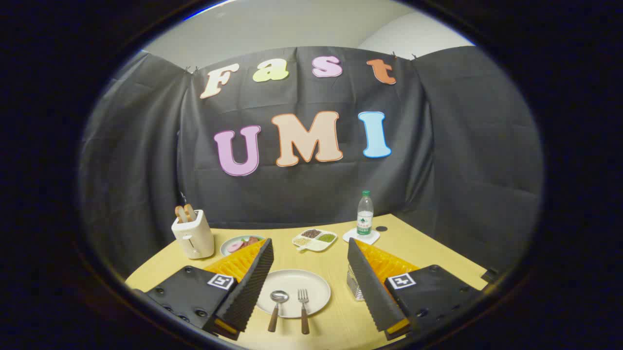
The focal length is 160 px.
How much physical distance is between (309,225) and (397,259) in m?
0.81

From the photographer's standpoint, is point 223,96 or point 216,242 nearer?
point 216,242

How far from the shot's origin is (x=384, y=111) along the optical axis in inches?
30.95

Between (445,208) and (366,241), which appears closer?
(366,241)

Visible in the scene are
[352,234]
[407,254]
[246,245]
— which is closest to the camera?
[407,254]

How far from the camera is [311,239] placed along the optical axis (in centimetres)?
62.2

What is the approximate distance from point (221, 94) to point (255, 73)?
261 mm

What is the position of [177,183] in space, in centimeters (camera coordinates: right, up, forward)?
(-93.4, -1.5, 79.1)

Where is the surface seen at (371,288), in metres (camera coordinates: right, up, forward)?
(0.034, -0.075, 0.071)

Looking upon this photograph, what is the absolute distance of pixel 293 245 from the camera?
1.966 feet

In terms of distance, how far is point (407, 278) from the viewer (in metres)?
0.06

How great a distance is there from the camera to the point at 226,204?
826 millimetres

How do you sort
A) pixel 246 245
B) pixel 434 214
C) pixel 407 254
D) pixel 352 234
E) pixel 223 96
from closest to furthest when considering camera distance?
pixel 407 254 → pixel 246 245 → pixel 352 234 → pixel 223 96 → pixel 434 214

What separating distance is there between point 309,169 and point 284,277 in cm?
59.0

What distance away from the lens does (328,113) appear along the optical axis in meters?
0.78

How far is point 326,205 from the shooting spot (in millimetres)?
847

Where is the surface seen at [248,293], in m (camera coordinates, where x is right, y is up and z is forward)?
(-0.039, -0.077, 0.065)

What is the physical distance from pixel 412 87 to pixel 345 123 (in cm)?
64.0

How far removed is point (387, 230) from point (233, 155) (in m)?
0.89

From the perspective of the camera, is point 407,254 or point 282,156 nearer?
point 407,254

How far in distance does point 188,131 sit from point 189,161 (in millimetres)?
236

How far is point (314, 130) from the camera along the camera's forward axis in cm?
78.6

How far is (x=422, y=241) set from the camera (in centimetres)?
48.4
